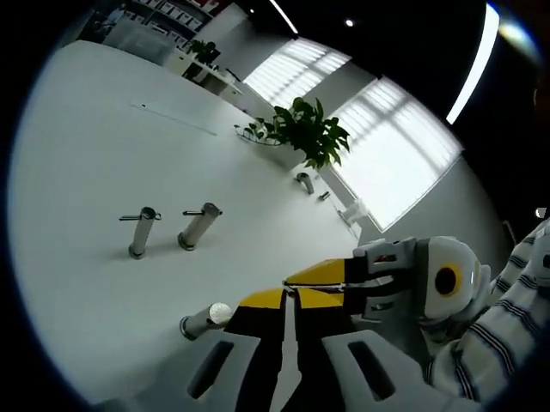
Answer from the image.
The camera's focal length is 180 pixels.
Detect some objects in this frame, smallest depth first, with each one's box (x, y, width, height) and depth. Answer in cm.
1. silver metal cylinder: [180, 302, 53, 39]; 10.3 cm
2. silver metal cylinder: [129, 207, 28, 52]; 10.9 cm
3. silver metal cylinder: [178, 203, 45, 48]; 18.4 cm
4. green potted plant: [235, 97, 114, 73]; 75.0 cm

